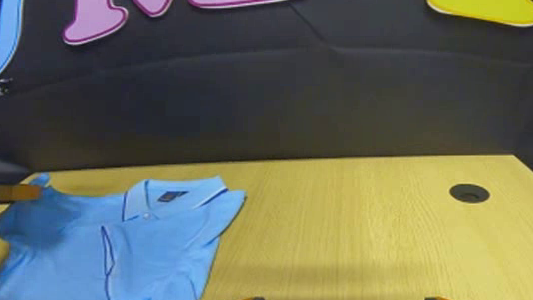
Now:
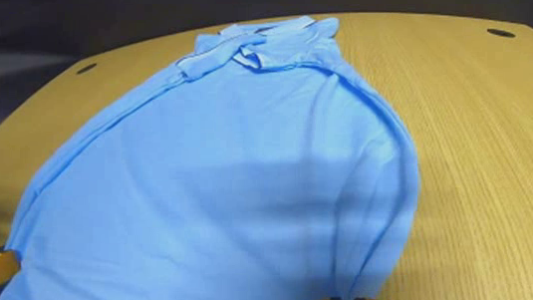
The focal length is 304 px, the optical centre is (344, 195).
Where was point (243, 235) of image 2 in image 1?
out of view
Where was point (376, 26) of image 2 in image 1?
[282, 206]
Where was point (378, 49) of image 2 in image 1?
[249, 279]
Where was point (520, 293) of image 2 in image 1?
out of view
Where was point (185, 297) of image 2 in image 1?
out of view
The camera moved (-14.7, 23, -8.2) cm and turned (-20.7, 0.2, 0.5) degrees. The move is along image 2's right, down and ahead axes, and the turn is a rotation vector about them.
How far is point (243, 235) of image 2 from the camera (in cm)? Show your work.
Match in image 1: out of view, so can't triangulate
Estimated depth ≈ 18.5 cm
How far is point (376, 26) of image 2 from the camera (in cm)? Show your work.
Match in image 1: (282, 206)
Lens distortion: too large to triangulate
Estimated depth ≈ 47.6 cm
